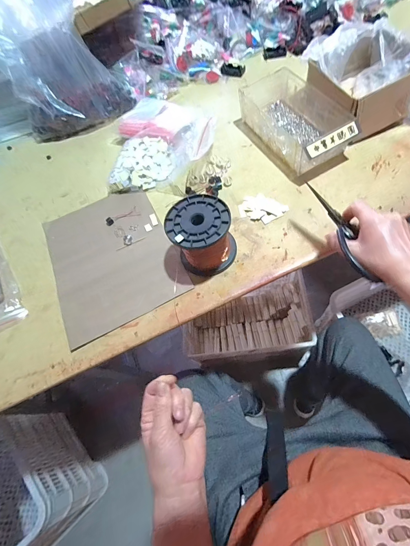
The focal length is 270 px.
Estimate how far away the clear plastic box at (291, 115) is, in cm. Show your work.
Endpoints: (256, 81), (335, 157)
Real size ≈ 22.8 cm
Apparent size = √((335 − 256)² + (157 − 81)²) = 110 px
Distance from the camera = focal length × real size / apparent size = 270 × 22.8 / 110 = 56.0 cm
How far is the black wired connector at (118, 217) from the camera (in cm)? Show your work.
Endpoints: (106, 224), (138, 210)
Real size ≈ 6.7 cm
Apparent size = √((138 − 106)² + (224 − 210)²) = 35 px
Distance from the camera = focal length × real size / apparent size = 270 × 6.7 / 35 = 51.7 cm
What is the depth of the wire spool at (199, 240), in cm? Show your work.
Endpoints: (200, 194), (199, 276)
Real size ≈ 13.1 cm
Apparent size = √((200 − 199)² + (276 − 194)²) = 82 px
Distance from the camera = focal length × real size / apparent size = 270 × 13.1 / 82 = 43.1 cm
